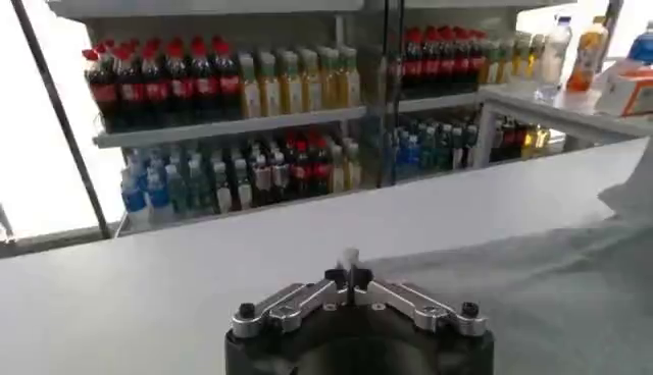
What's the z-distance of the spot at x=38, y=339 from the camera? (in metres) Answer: Approx. 0.276 metres.
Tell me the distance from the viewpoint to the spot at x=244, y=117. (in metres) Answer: Approx. 1.133 metres.
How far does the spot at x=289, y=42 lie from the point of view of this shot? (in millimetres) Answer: Approx. 1398 millimetres.
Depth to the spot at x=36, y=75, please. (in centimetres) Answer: Approx. 141.1 centimetres.
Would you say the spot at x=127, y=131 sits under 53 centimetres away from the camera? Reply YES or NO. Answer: NO.
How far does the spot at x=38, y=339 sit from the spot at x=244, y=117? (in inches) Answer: Approx. 36.8 inches.
